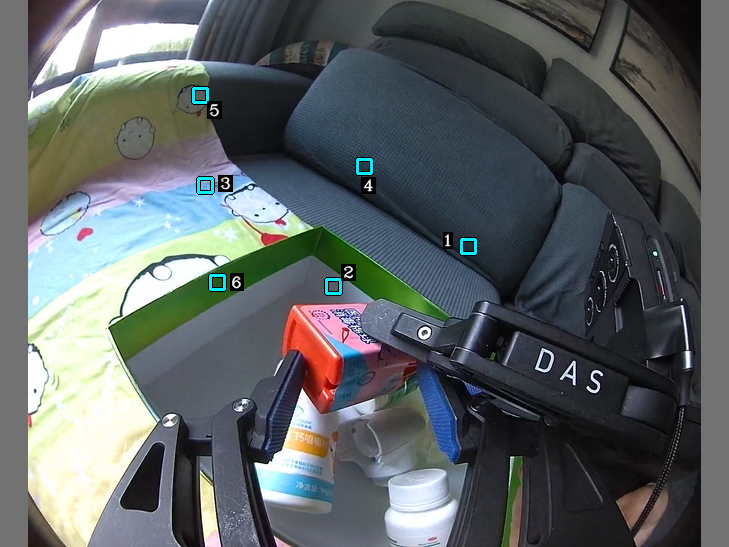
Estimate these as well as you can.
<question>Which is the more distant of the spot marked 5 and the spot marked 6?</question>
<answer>the spot marked 5</answer>
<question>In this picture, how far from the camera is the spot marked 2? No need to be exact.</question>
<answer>26 cm</answer>
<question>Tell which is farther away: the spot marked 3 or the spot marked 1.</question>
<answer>the spot marked 1</answer>
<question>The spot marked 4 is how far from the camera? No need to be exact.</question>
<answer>49 cm</answer>
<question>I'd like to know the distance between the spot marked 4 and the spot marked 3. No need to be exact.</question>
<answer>31 cm</answer>
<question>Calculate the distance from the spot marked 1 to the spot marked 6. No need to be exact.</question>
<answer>47 cm</answer>
